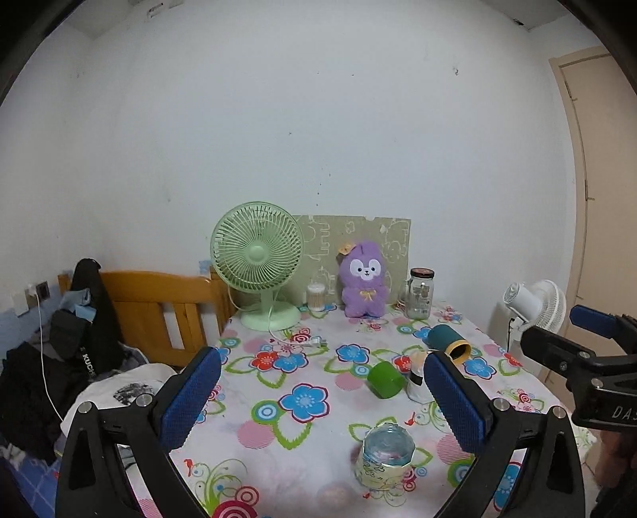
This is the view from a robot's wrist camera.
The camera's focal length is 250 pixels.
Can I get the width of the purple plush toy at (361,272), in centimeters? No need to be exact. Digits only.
12
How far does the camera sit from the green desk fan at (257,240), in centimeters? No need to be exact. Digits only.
52
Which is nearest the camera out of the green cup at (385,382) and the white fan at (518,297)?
green cup
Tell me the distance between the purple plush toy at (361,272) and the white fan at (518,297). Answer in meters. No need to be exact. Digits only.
0.59
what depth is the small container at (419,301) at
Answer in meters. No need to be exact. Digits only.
0.66
